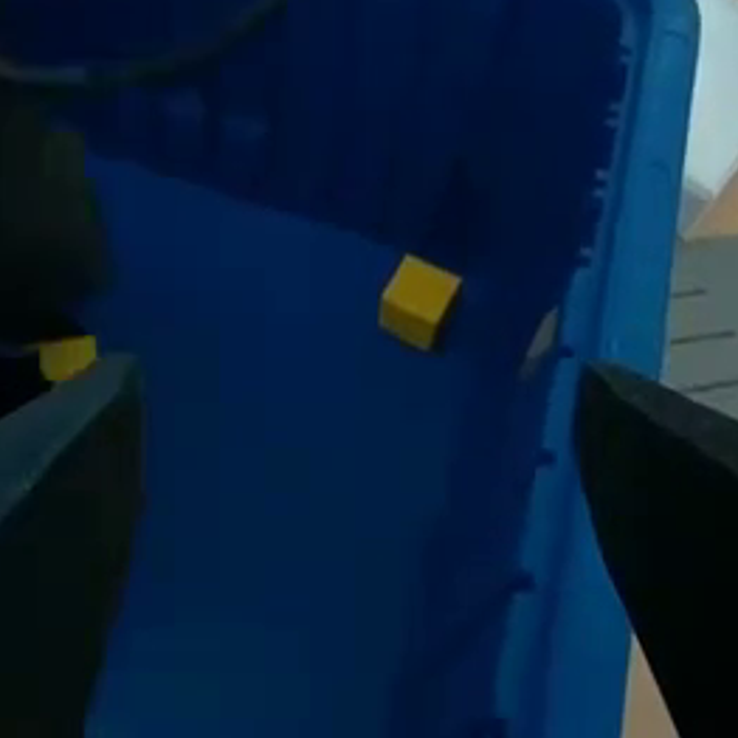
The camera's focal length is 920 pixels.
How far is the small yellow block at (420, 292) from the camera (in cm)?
45.4
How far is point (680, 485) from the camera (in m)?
0.082
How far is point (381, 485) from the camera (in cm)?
41.4
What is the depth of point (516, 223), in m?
0.388
